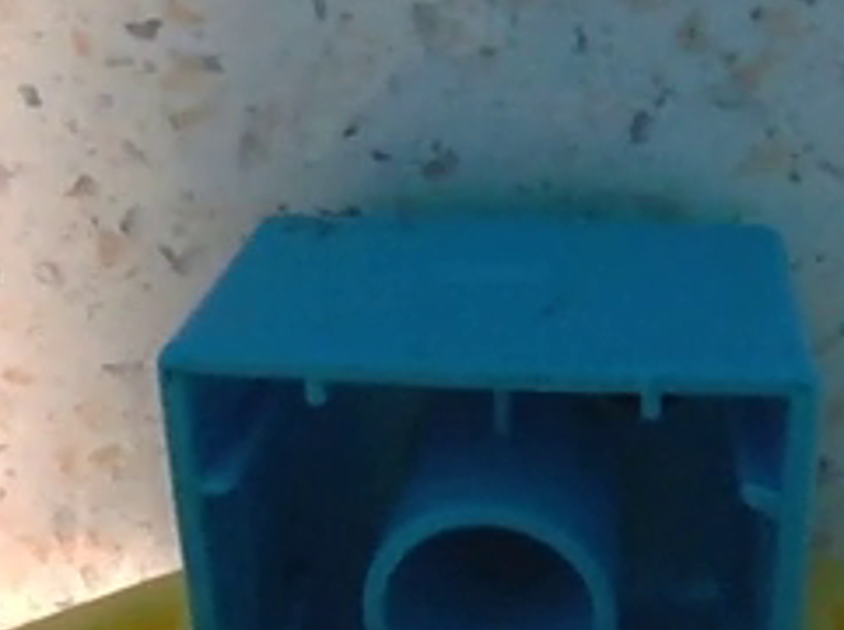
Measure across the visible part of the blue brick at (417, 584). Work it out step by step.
Real size ≈ 3.1 cm
Edges: (190, 584), (803, 584)
Size in the image = 803 - 190 = 613 px
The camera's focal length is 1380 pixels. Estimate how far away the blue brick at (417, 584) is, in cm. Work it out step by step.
Depth = focal length · real size / size in the image = 1380 · 3.1 / 613 = 7.0 cm
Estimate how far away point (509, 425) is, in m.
0.077
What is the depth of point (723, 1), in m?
0.083
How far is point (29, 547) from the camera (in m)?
0.105
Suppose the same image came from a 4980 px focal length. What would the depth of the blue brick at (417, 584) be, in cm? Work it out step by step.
Depth = focal length · real size / size in the image = 4980 · 3.1 / 613 = 25.2 cm
